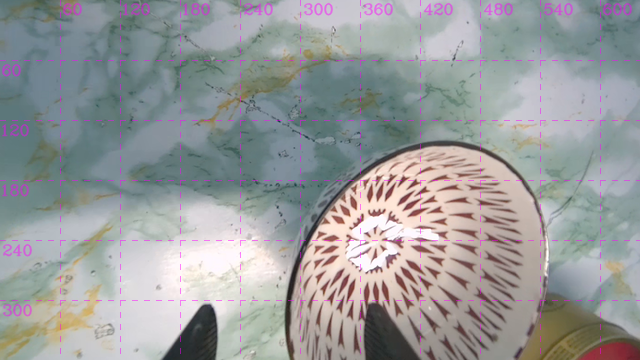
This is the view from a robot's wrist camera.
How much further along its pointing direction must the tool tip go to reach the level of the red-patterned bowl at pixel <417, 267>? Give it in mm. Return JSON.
{"value_mm": 59}
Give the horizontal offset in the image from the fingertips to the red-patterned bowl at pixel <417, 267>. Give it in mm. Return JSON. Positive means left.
{"left_mm": -71}
